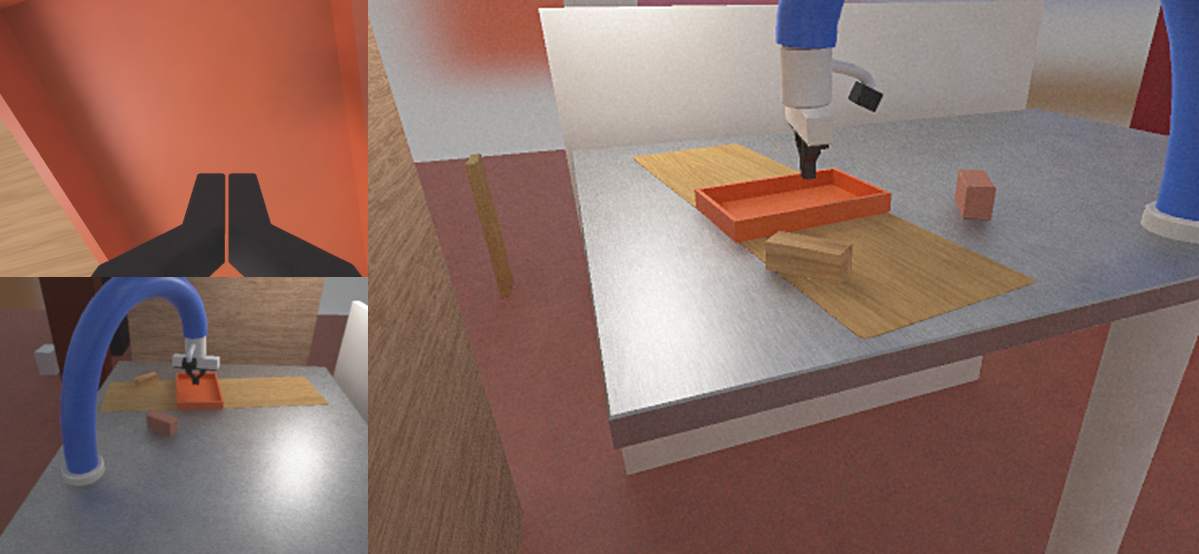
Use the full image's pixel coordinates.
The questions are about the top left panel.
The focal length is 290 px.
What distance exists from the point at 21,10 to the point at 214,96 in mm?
83

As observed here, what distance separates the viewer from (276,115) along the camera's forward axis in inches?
4.90

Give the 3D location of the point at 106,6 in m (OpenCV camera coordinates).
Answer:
(-0.029, -0.051, 0.117)

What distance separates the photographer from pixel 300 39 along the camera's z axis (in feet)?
0.355

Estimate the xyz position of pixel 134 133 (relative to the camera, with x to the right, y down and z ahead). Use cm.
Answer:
(-2.2, -0.2, 14.1)

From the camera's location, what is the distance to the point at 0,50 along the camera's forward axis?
0.121m

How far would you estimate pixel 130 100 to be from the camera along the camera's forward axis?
0.133 m

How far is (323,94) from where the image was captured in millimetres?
116

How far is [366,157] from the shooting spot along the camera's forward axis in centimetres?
10.5

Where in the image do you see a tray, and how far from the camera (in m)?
(196, 82), 0.124 m

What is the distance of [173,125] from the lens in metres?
0.135

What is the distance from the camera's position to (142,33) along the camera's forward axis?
119 millimetres
